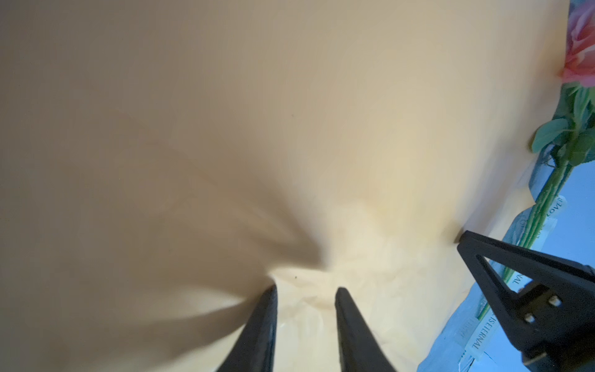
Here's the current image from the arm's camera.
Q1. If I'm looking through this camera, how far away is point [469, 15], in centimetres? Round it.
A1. 9 centimetres

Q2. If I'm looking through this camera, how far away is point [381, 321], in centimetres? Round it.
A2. 17 centimetres

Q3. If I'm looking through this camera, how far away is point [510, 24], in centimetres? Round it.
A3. 11 centimetres

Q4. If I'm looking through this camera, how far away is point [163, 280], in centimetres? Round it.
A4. 7 centimetres

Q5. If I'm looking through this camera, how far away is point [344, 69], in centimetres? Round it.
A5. 7 centimetres

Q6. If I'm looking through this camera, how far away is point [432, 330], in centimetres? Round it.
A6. 26 centimetres

